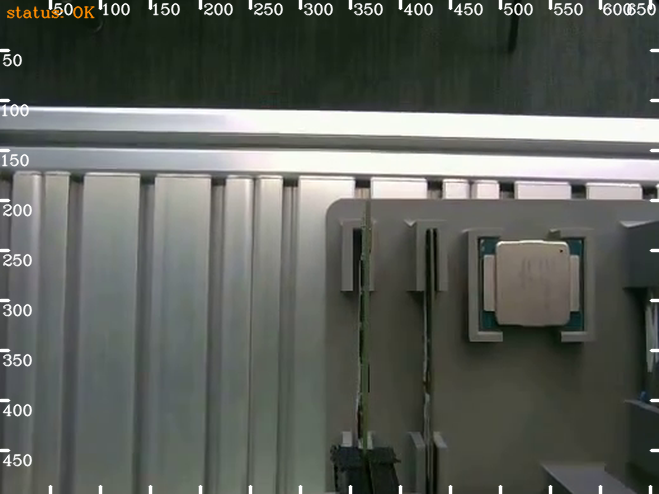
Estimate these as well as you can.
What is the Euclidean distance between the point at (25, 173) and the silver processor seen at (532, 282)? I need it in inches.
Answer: roughly 11.1 inches
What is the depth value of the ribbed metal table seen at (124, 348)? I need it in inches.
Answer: roughly 10.7 inches
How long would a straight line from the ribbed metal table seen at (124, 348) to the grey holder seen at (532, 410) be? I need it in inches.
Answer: roughly 8.8 inches
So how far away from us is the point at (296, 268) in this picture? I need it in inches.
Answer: roughly 10.9 inches
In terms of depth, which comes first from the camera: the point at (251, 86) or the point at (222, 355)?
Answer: the point at (222, 355)
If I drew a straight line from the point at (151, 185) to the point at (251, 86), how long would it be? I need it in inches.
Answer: roughly 36.3 inches
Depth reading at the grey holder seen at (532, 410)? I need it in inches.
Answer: roughly 10.1 inches
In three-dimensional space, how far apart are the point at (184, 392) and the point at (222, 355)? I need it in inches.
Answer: roughly 1.1 inches
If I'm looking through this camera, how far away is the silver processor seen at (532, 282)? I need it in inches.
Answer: roughly 9.8 inches
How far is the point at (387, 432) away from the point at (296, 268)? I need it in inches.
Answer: roughly 3.9 inches
